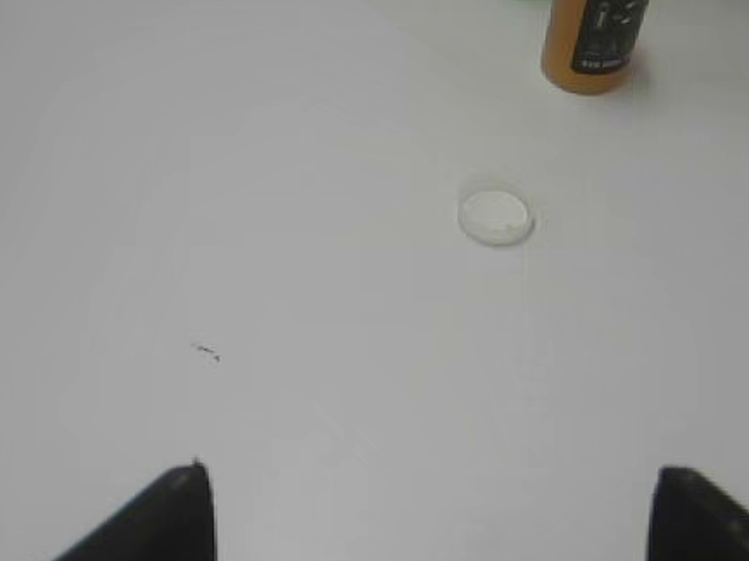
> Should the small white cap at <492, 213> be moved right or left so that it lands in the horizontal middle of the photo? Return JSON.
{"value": "left"}
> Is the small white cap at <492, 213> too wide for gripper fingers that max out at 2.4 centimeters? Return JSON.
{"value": true}
